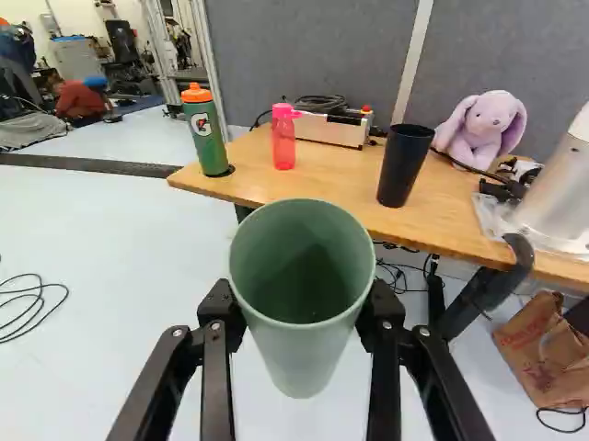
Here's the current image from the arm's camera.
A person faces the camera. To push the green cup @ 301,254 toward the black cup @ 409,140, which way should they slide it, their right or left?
left

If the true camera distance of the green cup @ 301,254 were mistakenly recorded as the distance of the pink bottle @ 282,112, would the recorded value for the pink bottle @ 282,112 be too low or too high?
too low

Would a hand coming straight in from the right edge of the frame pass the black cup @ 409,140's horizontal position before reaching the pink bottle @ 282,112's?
yes

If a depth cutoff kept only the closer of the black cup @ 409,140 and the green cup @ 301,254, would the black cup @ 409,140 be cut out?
yes

